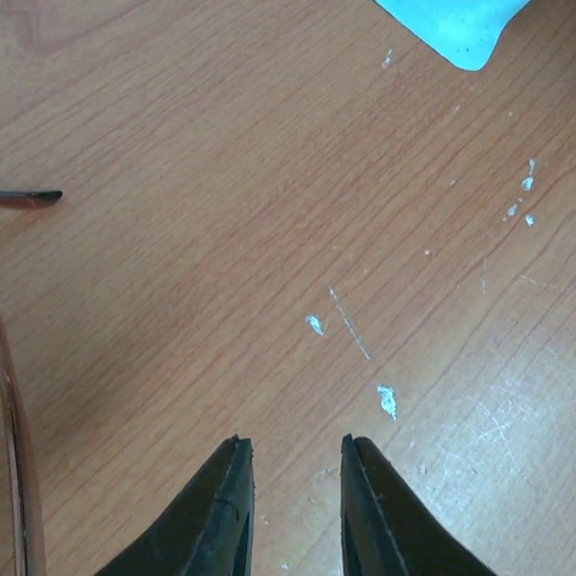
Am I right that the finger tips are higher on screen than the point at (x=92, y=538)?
yes
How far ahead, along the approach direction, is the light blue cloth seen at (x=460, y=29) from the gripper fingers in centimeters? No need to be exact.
17cm
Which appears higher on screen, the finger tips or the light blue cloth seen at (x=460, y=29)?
the light blue cloth seen at (x=460, y=29)
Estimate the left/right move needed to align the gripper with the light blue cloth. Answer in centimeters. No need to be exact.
7cm to the right
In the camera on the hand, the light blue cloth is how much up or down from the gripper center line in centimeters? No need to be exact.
9cm up
